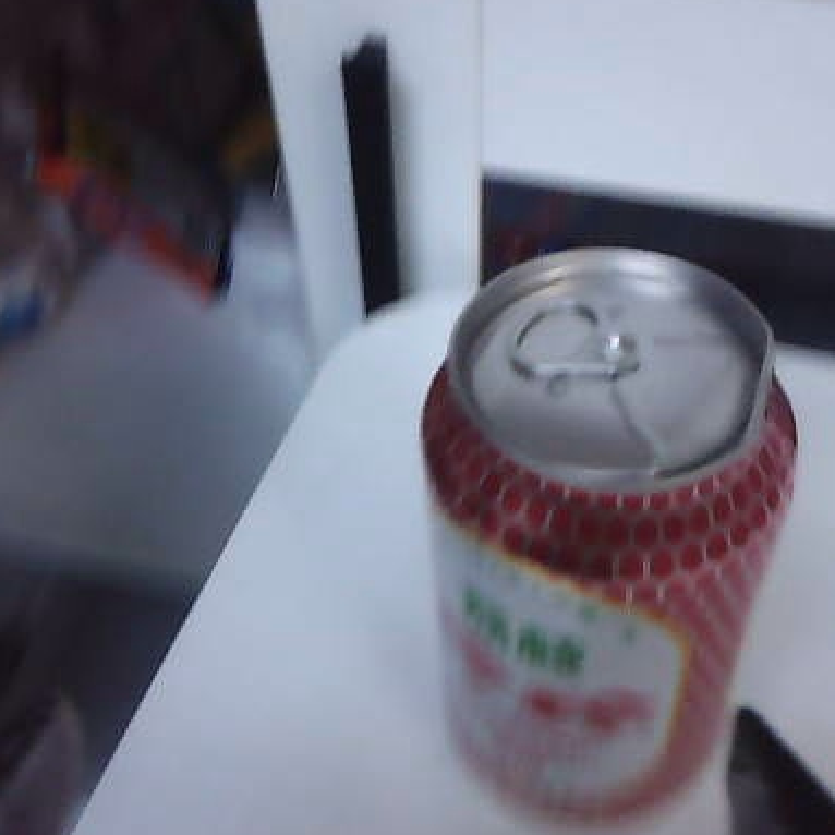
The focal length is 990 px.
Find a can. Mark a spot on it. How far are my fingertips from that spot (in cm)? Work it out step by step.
Where the fingertips would meet: pixel (399, 718), depth ≈ 9.6 cm
Can: pixel (607, 421), depth ≈ 15.8 cm
Forward = object depth - fingertip depth = 15.8 - 9.6 = 6.2 cm
Right of the fingertips ≈ 2.7 cm
Down from the fingertips ≈ -2.3 cm
Straight-line distance = √(forward² + right² + down²) = √(6.2² + 2.7² + (-2.3)²) = 7.1 cm
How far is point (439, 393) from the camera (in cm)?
16.9
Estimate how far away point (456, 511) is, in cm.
16.0
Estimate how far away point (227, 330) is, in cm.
77.6
